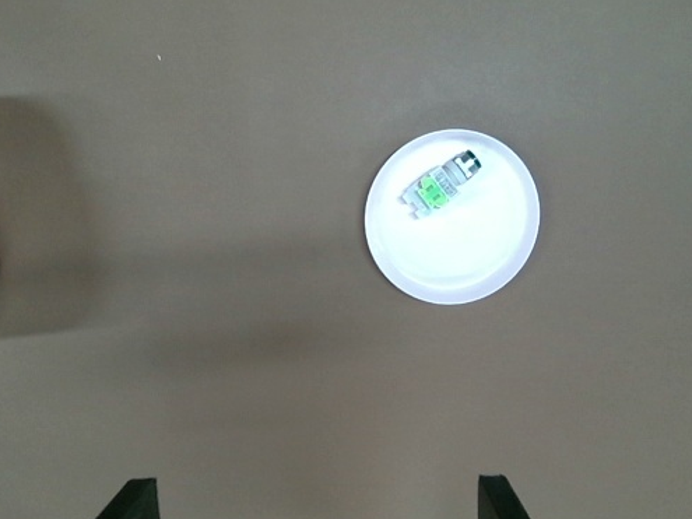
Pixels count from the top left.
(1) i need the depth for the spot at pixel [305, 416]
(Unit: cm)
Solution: Roughly 63.5 cm from the viewpoint.
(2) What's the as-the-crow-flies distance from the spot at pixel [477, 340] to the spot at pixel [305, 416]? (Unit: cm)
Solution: That's roughly 22.0 cm.
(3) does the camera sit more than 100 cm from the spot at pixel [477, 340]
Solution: no
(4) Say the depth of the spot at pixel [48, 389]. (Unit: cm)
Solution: That's 63.6 cm.
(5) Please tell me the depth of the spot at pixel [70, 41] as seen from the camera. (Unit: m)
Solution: About 0.565 m from the camera.
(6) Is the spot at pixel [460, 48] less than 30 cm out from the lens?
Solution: no
